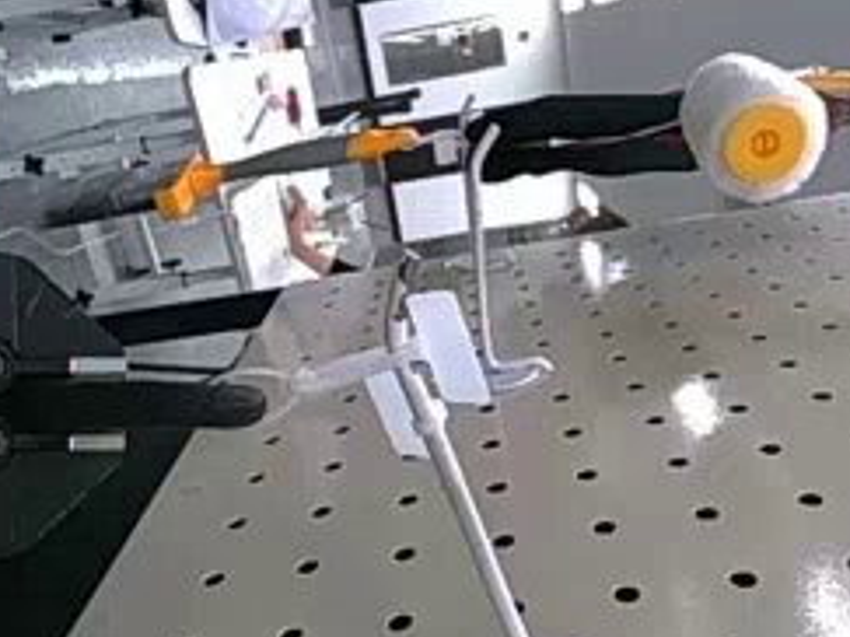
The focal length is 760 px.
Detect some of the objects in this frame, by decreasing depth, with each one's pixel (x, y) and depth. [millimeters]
1. orange black tool: [162, 190]; 436 mm
2. white paint roller: [750, 124]; 246 mm

